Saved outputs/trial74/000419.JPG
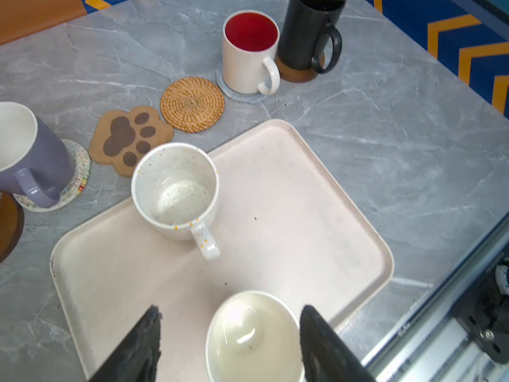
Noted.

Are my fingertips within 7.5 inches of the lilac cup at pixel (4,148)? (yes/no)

no

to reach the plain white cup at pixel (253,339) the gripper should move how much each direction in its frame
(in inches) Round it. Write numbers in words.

one inch to the right / seven inches down / four inches forward

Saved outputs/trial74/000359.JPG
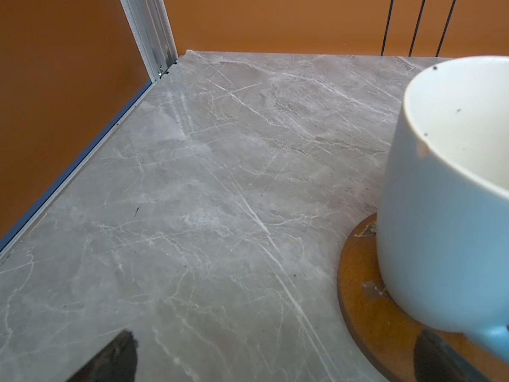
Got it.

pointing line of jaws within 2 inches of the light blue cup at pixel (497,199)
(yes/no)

no

